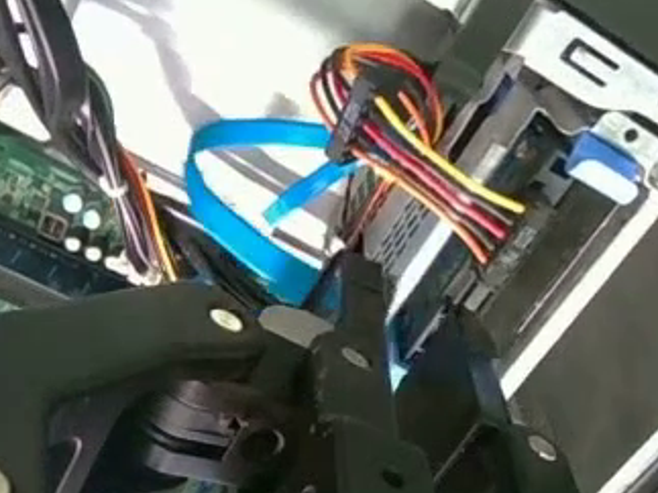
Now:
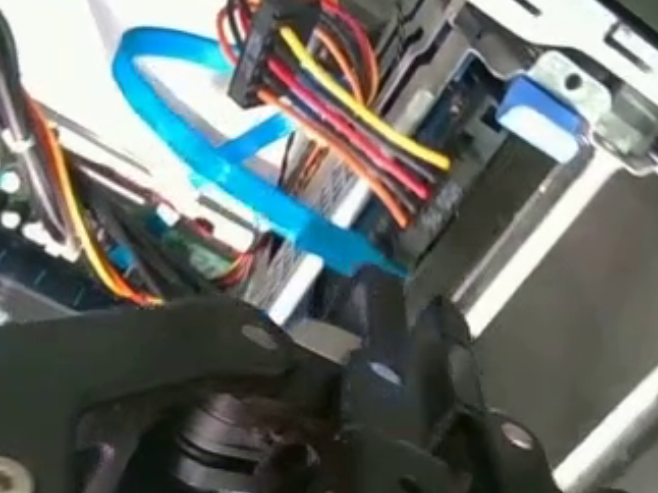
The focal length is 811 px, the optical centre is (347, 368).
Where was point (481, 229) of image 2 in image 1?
[549, 260]
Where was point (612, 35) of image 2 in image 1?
out of view
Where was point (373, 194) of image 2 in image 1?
[456, 236]
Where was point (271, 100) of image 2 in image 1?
[362, 156]
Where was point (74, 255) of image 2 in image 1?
[154, 284]
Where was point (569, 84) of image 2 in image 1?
[627, 137]
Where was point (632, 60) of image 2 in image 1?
out of view
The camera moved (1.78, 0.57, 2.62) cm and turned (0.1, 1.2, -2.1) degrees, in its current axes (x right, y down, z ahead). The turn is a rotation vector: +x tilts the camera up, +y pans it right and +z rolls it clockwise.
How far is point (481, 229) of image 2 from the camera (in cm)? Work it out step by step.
In image 1: (549, 260)
Lens distortion: small
With the camera's turn undone = (549, 260) rotated by (-0.1, -1.2, 2.1) degrees = (535, 269)
Disparity in x = 535 − 481 = 54 px
Pixels from centre = 535 − 347 = 188 px
Depth = (focal length × move right − pixels from centre × move ahead) / disparity = (811 × 1.78 − 188 × 2.62) / 54 = (1443.58 − 492.56) / 54 = 951.02 / 54 = 17.6 cm
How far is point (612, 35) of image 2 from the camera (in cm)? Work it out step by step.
In image 1: out of view, so can't triangulate
Estimated depth ≈ 14.2 cm
